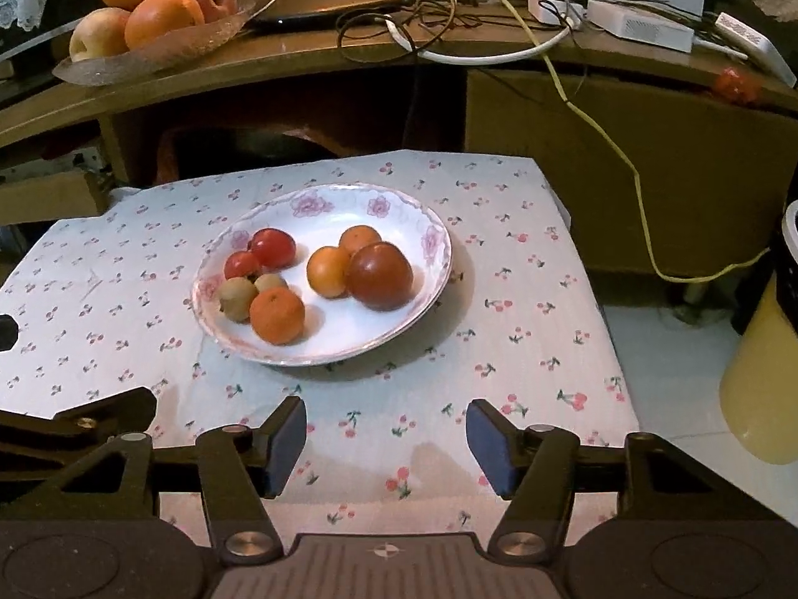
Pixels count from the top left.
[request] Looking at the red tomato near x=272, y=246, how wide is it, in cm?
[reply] That'd be about 2.8 cm.
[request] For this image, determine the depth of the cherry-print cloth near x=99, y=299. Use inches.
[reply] Estimated at 13.6 in.
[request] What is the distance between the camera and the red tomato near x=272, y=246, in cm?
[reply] Around 32.4 cm.
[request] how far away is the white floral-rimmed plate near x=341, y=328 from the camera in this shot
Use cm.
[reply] Somewhere near 29.3 cm.
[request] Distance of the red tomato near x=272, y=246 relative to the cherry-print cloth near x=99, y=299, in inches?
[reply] Estimated: 6.8 in.
